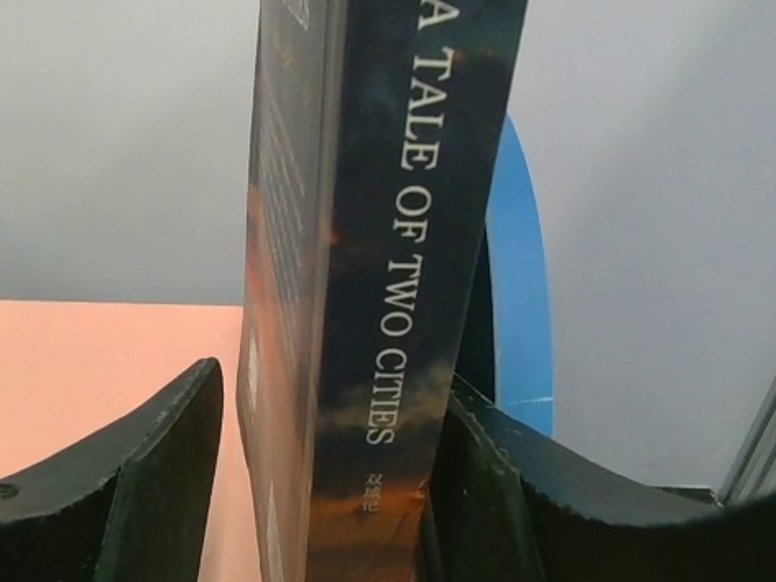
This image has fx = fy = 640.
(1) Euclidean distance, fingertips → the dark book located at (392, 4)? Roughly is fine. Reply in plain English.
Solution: The dark book located at (392, 4) is 94 millimeters away.
